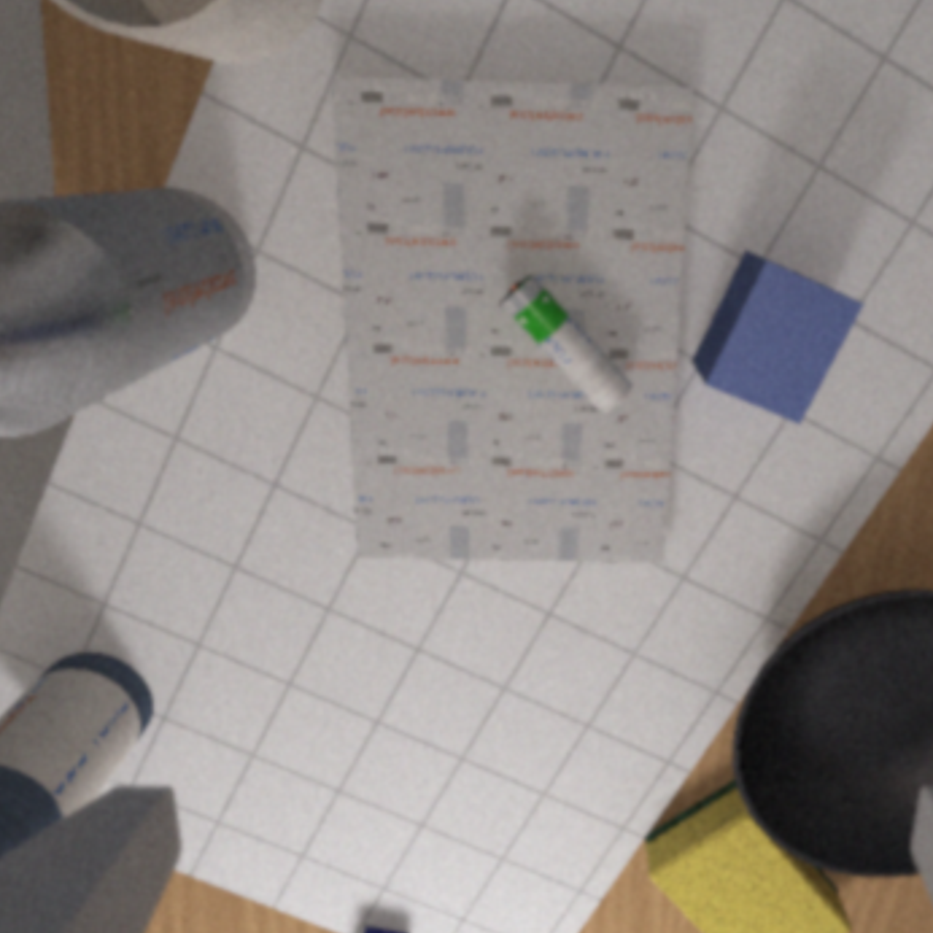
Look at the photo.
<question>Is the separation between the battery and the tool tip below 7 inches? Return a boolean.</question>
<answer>false</answer>
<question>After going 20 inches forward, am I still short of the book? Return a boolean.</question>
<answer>false</answer>
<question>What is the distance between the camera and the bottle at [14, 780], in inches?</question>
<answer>roughly 13.4 inches</answer>
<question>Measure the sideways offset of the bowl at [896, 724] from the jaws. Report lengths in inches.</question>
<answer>6.9 inches right</answer>
